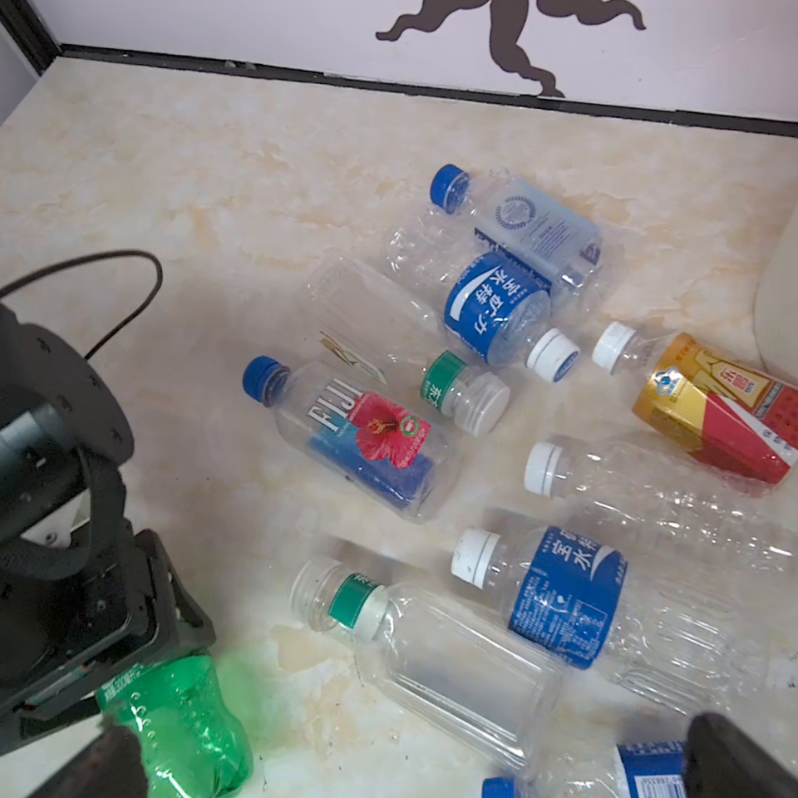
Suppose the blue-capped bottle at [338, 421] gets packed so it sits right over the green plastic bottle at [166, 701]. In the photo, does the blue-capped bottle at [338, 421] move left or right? left
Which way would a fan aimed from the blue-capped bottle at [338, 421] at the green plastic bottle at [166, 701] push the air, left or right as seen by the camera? left
